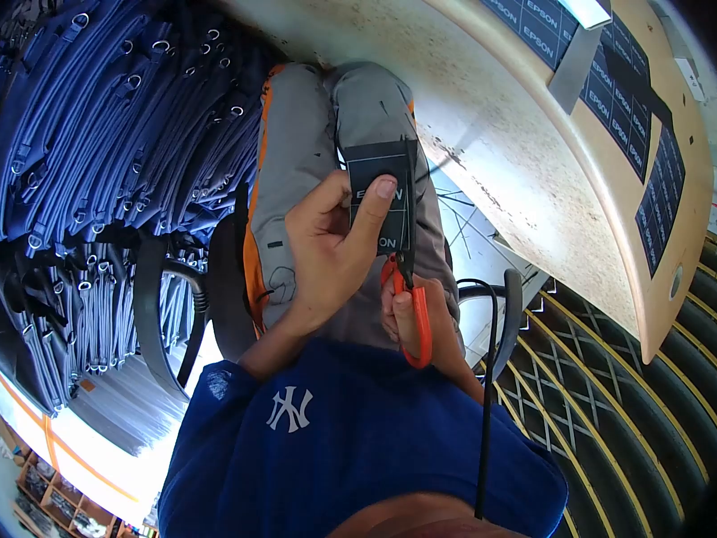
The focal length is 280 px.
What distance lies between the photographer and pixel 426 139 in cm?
55.4

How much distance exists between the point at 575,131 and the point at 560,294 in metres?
1.176

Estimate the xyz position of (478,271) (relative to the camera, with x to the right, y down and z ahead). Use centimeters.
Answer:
(47.0, 1.0, 100.8)

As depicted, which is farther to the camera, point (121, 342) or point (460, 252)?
point (460, 252)

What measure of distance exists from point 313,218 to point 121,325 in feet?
2.113

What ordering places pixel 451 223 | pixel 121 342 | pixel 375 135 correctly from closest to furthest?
1. pixel 375 135
2. pixel 121 342
3. pixel 451 223

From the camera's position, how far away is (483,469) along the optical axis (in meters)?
0.130

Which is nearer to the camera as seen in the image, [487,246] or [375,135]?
[375,135]

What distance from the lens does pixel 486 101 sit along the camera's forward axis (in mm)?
242

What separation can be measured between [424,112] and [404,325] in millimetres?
398

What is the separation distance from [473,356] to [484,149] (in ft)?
3.321

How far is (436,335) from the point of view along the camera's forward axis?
0.251 m

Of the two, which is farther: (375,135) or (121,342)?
(121,342)

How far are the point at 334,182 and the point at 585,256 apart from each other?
0.457 m

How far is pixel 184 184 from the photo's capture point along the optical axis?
1.541 feet

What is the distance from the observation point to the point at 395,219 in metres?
0.193

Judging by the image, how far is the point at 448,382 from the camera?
0.297 m

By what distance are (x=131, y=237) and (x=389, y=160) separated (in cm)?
58.4

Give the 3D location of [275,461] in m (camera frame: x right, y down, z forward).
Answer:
(-0.060, 0.145, 0.162)

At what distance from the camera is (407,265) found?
8.66 inches

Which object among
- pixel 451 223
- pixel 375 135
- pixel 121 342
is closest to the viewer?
pixel 375 135

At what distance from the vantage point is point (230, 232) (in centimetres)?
45.6

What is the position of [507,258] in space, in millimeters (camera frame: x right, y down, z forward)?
(601, -44, 990)
